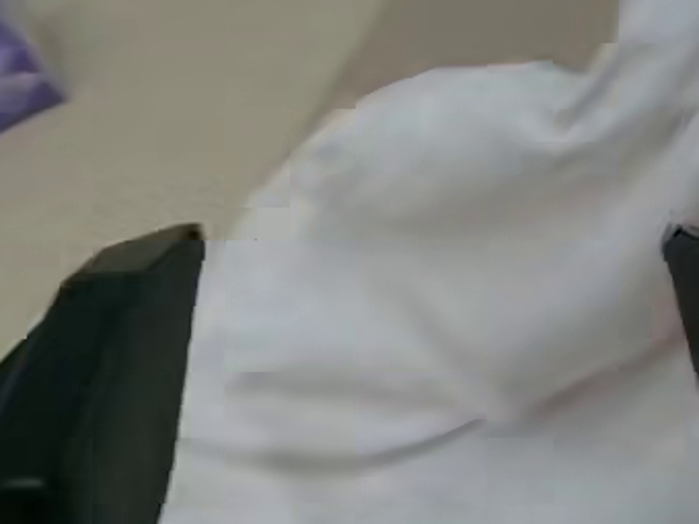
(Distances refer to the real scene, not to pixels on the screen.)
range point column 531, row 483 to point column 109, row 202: 9.2 inches
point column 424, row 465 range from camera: 8.7 inches
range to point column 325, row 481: 9.0 inches
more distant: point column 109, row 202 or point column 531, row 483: point column 109, row 202
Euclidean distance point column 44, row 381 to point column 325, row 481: 6.7 inches
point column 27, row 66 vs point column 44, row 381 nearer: point column 44, row 381
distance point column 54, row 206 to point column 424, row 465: 9.2 inches
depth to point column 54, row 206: 14.7 inches
